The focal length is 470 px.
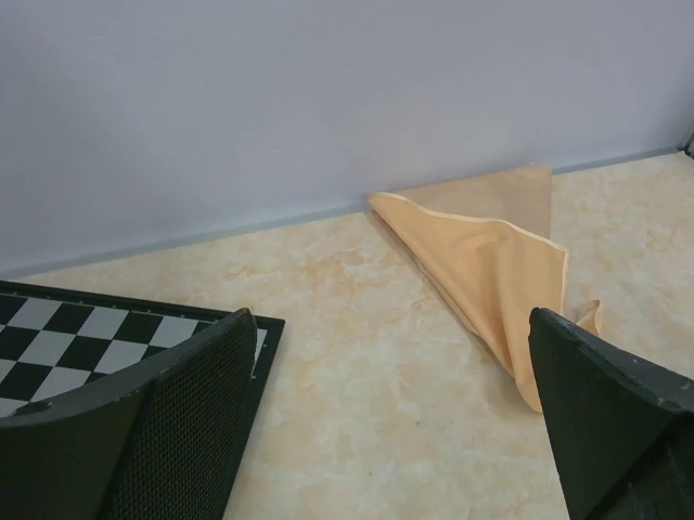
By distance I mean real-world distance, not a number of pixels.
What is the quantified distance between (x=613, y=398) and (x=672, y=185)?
787 millimetres

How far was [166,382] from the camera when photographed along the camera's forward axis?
94 mm

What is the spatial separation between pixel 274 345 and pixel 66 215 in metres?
0.29

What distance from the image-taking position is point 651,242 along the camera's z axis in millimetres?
608

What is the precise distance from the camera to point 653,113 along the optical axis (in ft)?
2.38

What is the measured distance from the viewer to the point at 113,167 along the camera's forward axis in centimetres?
53.8

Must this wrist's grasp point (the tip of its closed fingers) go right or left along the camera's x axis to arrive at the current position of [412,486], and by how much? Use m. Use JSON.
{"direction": "right", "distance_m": 0.042}

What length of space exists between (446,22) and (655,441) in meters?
0.55

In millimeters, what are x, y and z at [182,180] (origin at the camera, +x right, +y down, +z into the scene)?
(-192, -94, 573)

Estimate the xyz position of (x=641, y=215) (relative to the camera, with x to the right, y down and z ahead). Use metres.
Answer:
(0.433, -0.066, 0.647)

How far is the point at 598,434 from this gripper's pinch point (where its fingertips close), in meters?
0.07

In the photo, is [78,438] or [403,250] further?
[403,250]

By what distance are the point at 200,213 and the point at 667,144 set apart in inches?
31.55

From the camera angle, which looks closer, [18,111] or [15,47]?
[15,47]

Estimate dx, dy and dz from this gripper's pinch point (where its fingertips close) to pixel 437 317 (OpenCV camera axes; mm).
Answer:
(88, 46, 372)

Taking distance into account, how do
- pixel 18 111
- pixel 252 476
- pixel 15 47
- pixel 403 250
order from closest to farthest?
pixel 252 476 → pixel 15 47 → pixel 18 111 → pixel 403 250

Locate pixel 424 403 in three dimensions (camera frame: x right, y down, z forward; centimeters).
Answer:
(7.6, 13.9, 44.9)

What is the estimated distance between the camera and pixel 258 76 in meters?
0.51

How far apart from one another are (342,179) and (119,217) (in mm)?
275

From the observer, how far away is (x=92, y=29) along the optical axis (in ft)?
1.45

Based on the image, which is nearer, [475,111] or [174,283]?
[174,283]

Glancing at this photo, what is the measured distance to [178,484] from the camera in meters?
0.10

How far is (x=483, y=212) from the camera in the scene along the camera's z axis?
0.64 m

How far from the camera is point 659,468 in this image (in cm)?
7.1

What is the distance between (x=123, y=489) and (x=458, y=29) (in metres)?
0.57

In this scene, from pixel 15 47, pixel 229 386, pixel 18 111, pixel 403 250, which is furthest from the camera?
pixel 403 250

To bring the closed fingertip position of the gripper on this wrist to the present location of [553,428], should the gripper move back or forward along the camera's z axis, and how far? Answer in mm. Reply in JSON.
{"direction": "back", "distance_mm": 27}
